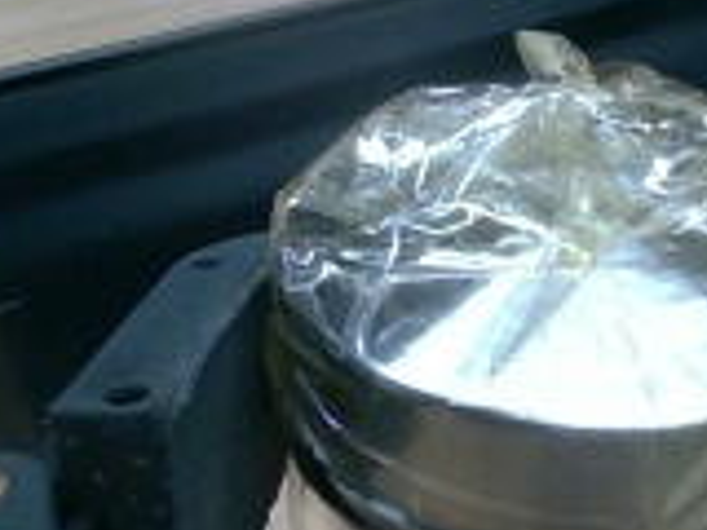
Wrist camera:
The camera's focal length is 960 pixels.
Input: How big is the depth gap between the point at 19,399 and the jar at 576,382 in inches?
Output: Roughly 6.6 inches farther from the camera.
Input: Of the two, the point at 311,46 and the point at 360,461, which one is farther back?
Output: The point at 311,46 is farther.
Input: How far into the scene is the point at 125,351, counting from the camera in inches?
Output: Close to 3.2 inches.
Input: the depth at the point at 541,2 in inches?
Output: I'd say 17.9 inches.
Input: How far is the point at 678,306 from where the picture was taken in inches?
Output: I'd say 2.8 inches.
